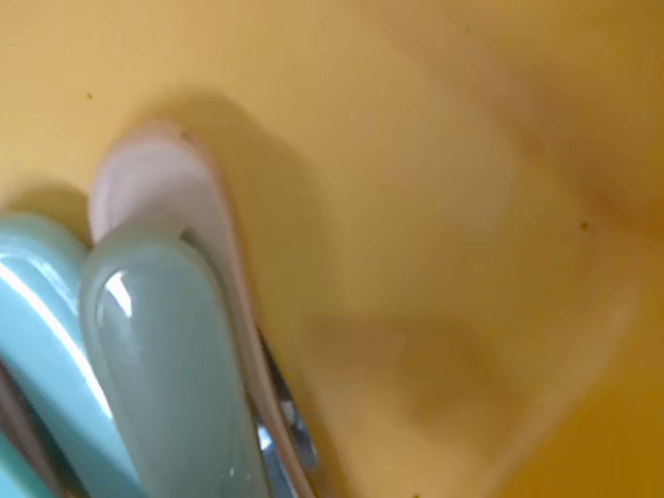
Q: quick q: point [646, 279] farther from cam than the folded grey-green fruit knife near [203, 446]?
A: Yes.
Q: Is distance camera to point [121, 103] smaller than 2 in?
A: No.
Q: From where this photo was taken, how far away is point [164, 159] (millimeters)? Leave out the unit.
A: 87
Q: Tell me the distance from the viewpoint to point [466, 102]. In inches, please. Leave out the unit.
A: 4.0
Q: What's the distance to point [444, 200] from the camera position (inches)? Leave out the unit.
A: 4.2
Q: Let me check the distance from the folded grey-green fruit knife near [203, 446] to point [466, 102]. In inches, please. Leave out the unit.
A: 2.6
